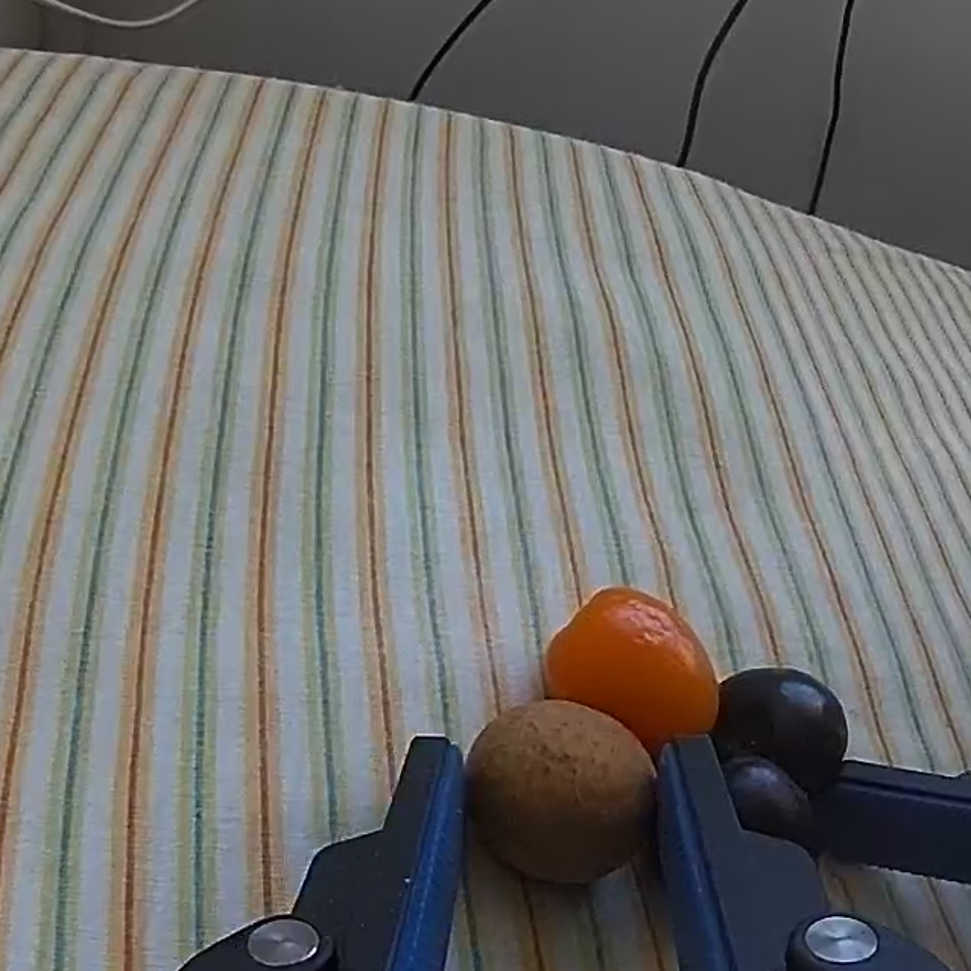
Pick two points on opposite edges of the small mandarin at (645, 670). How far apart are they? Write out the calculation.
True size ≈ 2.7 cm
Opposite edges: (564, 626), (718, 709)
Size in the image = √((718 − 564)² + (709 − 626)²) = 175 px
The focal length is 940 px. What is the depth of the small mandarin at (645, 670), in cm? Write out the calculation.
Distance = focal length × true size ÷ size in the image = 940 × 2.7 ÷ 175 = 14.5 cm
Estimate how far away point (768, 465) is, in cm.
20.2
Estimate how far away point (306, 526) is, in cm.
15.3
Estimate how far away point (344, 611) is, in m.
0.145
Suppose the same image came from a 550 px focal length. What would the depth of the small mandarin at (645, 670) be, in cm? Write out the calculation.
Distance = focal length × true size ÷ size in the image = 550 × 2.7 ÷ 175 = 8.5 cm
